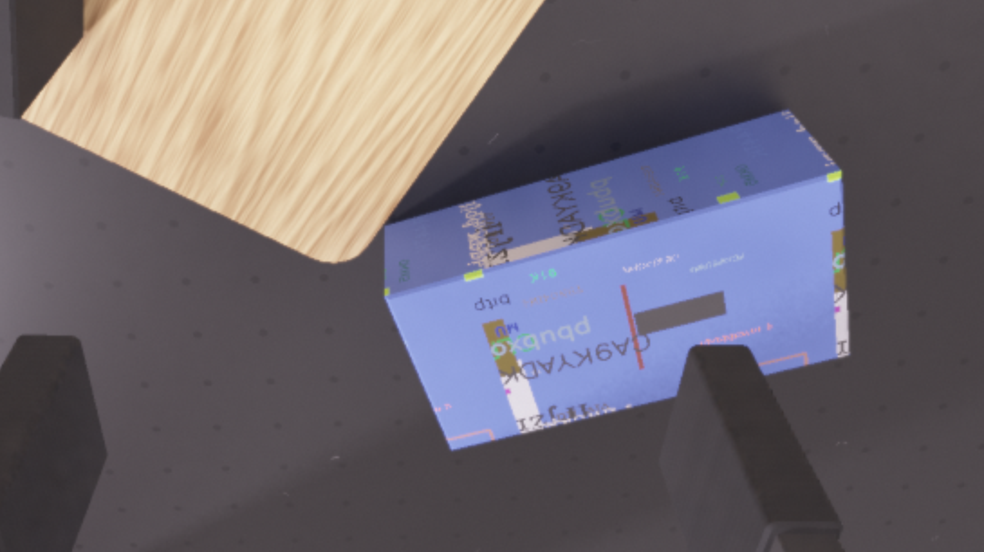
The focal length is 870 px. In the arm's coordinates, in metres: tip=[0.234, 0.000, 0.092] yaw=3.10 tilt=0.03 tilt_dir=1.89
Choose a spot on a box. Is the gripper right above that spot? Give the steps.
Box: at (621, 278)
Where the gripper would land: (386, 94)
Gap right in the image ≈ 0.058 m
Gap up in the image ≈ -0.033 m
Image right, in the arm's axes = (cos(yaw), sin(yaw)) = (cos(3.10), sin(3.10)) = (-0.999, 0.042)
Image up, in the arm's axes = (-sin(yaw), cos(yaw)) = (-0.042, -0.999)
Move = gap right × image right + gap up × image up = 0.058 × (-0.999, 0.042) + (-0.033) × (-0.042, -0.999) = (-0.057, 0.035) m
Target = tip + move = (0.234, 0.000) + (-0.057, 0.035) = (0.177, 0.035) m
Length of the move = √((-0.057)² + 0.035²) = 0.067 m
Lined up (within 0.02 m)? 0.067 ≥ 0.02, so no
